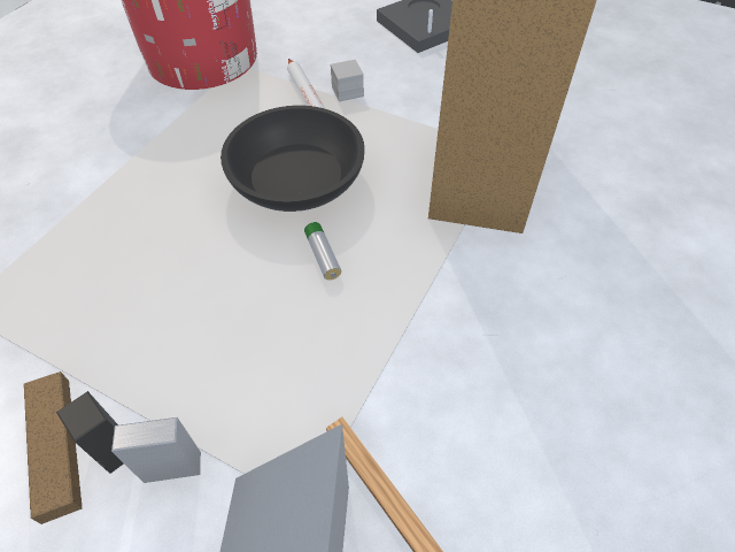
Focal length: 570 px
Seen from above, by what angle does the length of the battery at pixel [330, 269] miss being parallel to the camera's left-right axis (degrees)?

69

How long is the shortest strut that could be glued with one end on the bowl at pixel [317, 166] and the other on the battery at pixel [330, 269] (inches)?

0.5

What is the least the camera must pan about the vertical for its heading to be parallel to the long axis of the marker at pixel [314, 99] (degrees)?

22

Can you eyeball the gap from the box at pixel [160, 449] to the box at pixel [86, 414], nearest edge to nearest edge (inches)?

0.3

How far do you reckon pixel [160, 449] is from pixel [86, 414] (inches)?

1.8

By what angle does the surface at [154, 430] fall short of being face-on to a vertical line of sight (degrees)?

0

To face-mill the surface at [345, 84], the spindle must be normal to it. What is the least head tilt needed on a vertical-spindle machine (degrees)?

90

